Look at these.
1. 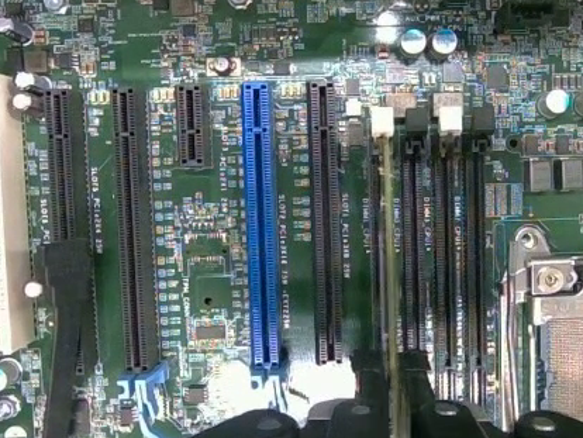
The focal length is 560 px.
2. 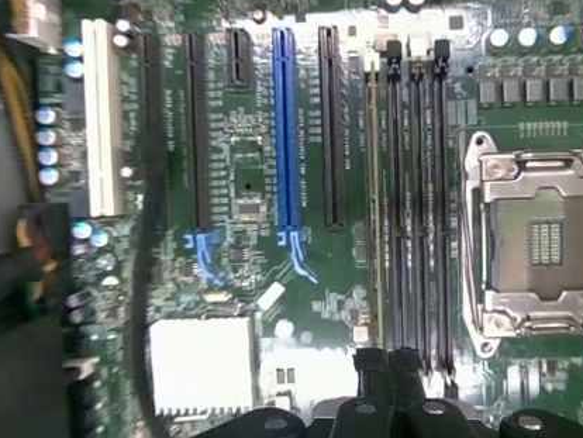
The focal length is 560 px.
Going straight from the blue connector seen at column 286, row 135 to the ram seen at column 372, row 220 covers 54 millimeters.
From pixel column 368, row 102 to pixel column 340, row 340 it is 110 millimeters.
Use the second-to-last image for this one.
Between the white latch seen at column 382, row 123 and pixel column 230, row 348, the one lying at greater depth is pixel column 230, row 348.
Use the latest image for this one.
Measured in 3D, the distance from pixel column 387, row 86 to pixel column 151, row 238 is 126 millimeters.
